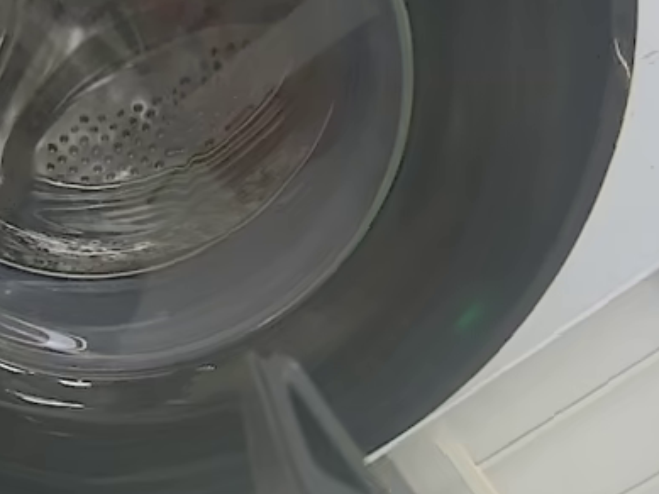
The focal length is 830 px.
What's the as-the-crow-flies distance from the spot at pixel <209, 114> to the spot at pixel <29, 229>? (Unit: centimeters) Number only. 13.0
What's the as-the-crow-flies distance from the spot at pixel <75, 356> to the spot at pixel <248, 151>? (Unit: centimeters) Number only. 16.1
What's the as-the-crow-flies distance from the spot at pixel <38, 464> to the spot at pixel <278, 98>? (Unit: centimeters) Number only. 25.3
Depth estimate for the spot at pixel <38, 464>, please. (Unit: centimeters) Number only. 46.2
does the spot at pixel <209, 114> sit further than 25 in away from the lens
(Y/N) N
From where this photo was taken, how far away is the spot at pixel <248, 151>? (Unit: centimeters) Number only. 49.4
